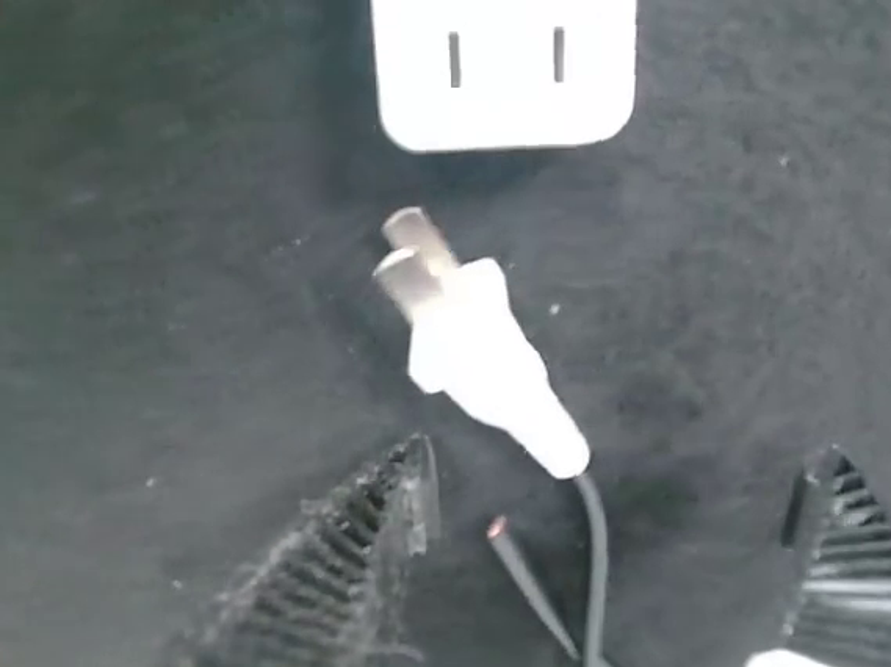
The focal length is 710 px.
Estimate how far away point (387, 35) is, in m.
0.082
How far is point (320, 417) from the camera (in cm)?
12.2
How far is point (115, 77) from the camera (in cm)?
9.7
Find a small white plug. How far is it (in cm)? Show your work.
Pixel: (472, 351)
Opposite edges: (414, 379), (519, 327)
Apparent size = sqrt((519 - 414)^2 + (379 - 327)^2) = 117 px
True size ≈ 2.0 cm
Depth = focal length * true size / apparent size = 710 * 2.0 / 117 = 12.1 cm
